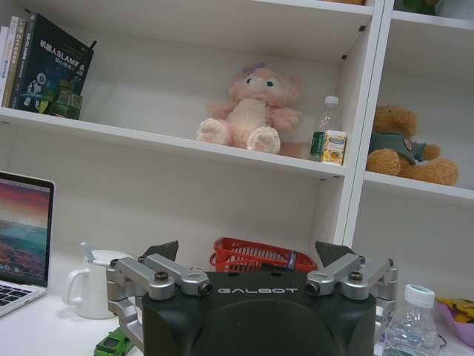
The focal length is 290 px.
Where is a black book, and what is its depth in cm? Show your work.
Location: (53, 55)
Edge pixels: (21, 60), (86, 74)
Apparent span = √((86 − 21)² + (74 − 60)²) = 66 px
Physical span ≈ 18.7 cm
Distance = focal length × physical span / apparent span = 290 × 18.7 / 66 = 82.2 cm
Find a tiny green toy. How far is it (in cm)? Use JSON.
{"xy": [115, 345], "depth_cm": 39.2}
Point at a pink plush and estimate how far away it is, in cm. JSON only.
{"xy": [247, 122], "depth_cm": 71.7}
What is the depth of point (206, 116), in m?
0.866
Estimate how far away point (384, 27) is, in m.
0.605
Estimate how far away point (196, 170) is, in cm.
86.5
